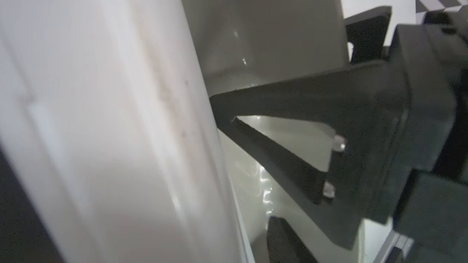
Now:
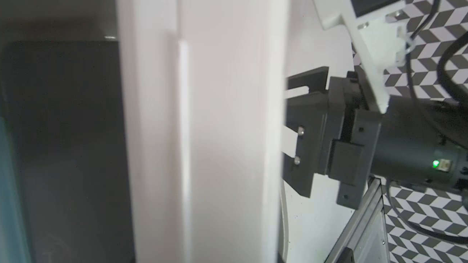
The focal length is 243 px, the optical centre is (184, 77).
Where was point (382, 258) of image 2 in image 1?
hidden
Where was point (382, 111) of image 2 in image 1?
moved
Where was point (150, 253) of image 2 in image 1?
moved
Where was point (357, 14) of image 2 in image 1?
moved
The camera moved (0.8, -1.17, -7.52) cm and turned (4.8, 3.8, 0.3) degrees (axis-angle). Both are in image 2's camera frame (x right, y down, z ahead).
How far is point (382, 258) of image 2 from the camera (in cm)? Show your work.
Same point in image 1: hidden, so can't triangulate
Depth ≈ 58.4 cm
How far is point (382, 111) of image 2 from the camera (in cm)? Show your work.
Same point in image 1: it moved, so can't triangulate
Depth ≈ 15.3 cm
